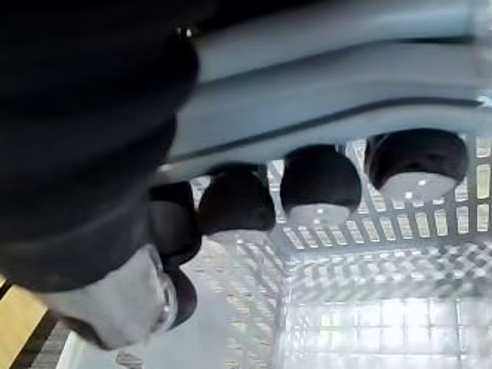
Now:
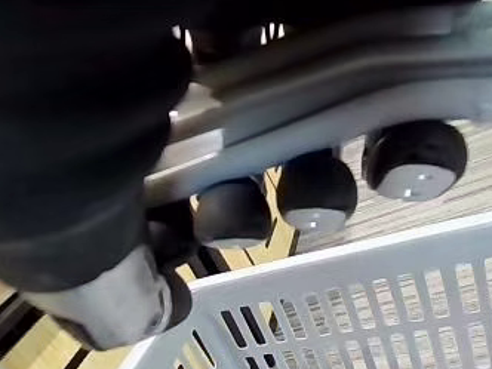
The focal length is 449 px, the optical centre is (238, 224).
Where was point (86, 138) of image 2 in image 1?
on the gripper
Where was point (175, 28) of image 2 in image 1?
on the gripper
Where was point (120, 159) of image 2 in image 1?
on the gripper
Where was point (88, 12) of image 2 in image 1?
on the gripper
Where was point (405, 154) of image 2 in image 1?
on the gripper
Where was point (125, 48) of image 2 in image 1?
on the gripper
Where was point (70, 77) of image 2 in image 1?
on the gripper
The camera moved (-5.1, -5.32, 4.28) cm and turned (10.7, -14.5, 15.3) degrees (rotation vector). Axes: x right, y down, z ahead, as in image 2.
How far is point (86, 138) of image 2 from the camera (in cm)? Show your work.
In image 1: it moves with the camera, so can't triangulate
Estimated depth: about 5.7 cm
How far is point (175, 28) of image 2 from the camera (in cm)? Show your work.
In image 1: it moves with the camera, so can't triangulate
Estimated depth: about 5.7 cm
